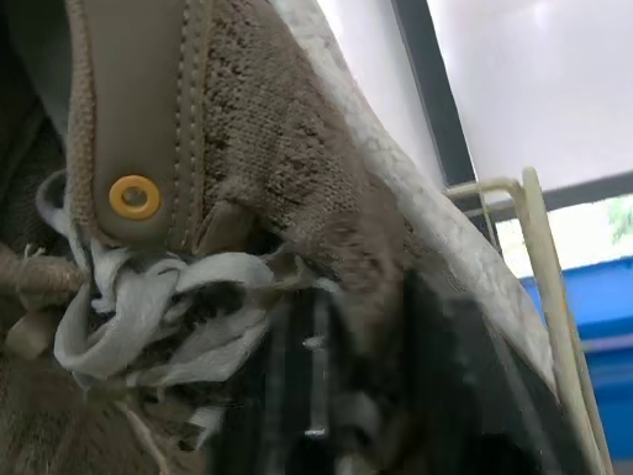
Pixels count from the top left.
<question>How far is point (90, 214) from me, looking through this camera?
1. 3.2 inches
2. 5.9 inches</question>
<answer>1</answer>
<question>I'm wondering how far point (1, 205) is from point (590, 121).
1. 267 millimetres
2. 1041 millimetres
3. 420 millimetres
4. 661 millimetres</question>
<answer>4</answer>
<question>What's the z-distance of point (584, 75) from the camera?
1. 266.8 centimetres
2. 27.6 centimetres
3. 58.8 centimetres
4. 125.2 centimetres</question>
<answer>3</answer>
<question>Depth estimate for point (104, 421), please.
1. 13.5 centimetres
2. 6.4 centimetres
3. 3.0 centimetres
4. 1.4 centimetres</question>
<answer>1</answer>
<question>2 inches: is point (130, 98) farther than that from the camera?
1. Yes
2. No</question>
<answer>1</answer>
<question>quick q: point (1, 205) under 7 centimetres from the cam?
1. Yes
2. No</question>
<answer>2</answer>
